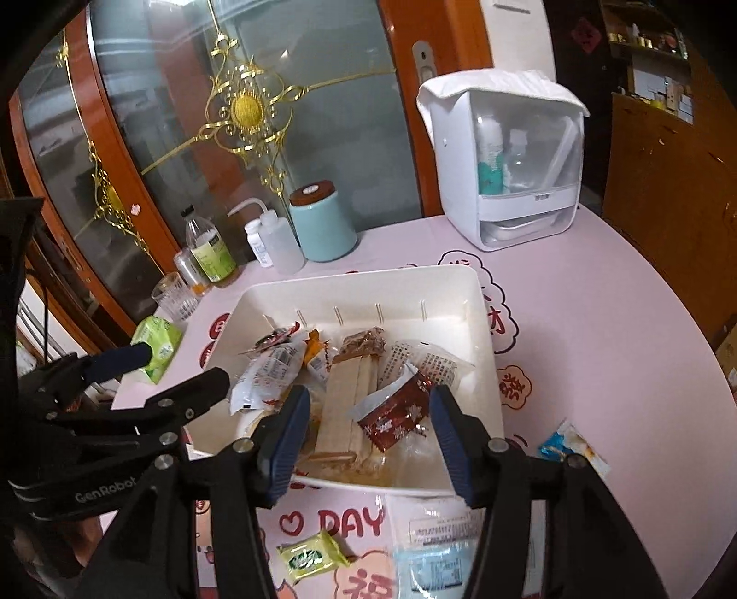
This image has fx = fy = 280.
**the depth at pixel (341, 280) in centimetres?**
34.5

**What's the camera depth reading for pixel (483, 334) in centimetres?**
25.8

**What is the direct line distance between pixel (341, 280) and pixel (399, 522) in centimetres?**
27.6

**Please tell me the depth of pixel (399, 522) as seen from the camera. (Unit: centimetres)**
19.9

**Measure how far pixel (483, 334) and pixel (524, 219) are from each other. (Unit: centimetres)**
26.3

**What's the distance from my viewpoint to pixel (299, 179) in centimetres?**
52.2

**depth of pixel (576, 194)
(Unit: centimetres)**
36.8

